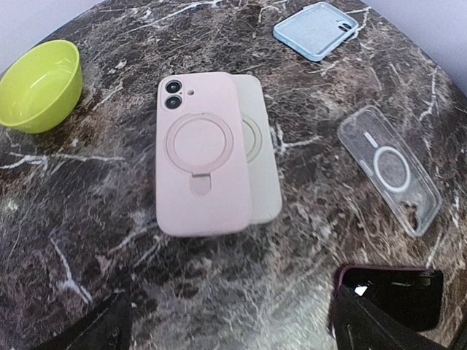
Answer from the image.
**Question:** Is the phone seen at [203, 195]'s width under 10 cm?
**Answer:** Yes.

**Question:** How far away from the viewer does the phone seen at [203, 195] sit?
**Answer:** 19.2 cm.

